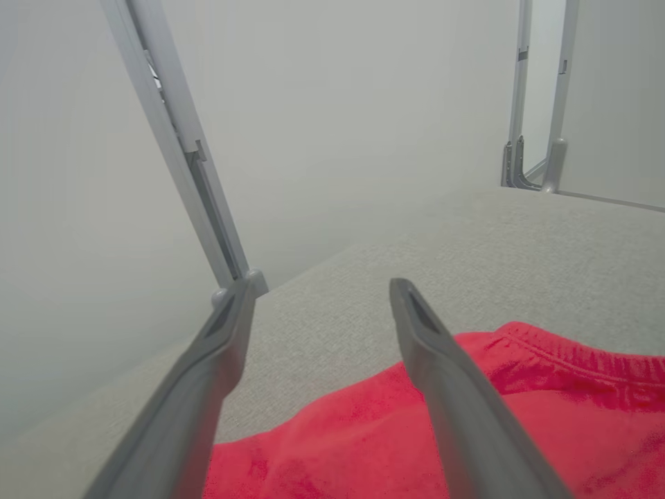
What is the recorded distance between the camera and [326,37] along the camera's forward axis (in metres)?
0.621

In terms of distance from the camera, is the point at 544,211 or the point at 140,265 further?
the point at 140,265

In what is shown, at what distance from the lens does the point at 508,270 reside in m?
0.343

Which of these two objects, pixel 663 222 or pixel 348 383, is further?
pixel 663 222

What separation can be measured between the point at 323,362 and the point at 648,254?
0.342 metres

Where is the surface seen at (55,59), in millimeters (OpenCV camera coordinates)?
(-337, -232, 402)

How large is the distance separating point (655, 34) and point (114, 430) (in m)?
1.209

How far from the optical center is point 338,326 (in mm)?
308

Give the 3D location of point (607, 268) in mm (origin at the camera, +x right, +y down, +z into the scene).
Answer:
(268, 18, 325)

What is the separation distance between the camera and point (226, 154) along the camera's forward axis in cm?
57.4

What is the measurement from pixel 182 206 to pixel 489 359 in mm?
501

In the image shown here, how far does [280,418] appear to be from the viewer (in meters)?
0.230

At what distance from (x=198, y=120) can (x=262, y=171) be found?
13.4cm

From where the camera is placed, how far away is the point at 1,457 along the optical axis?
9.77 inches

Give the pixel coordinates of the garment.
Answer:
(613,430)

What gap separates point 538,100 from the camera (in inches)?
42.31

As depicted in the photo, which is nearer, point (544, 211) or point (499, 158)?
point (544, 211)

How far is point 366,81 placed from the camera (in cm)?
70.0
